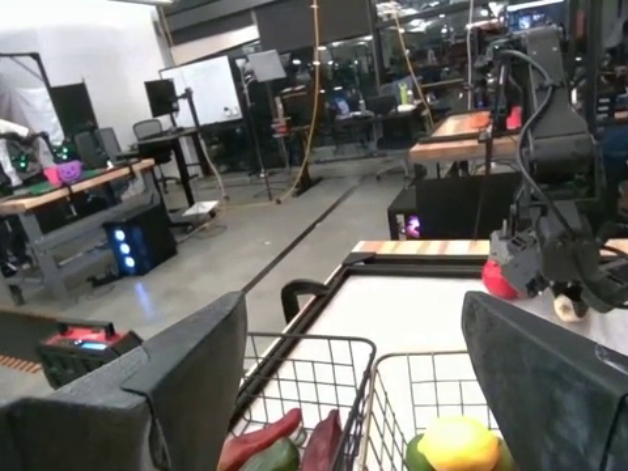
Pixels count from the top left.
The actual distance between point 158,369 and point 300,416 is close to 478 millimeters.
By my estimate, point 505,411 is 86 millimeters from the camera.
The estimated depth of point 496,319 from the camera is 88 millimeters.
Of point 59,306 and point 300,416, the camera is closer to point 300,416.
The distance from point 505,411 to point 470,313 is 24 millimeters.
Behind point 158,369, at a greater camera distance, sits point 470,313, by 37 millimeters.
Measured from the camera, point 346,213 is 3820 millimeters away.
A straight line from point 59,306 to point 496,319 would be 3572 millimeters long.
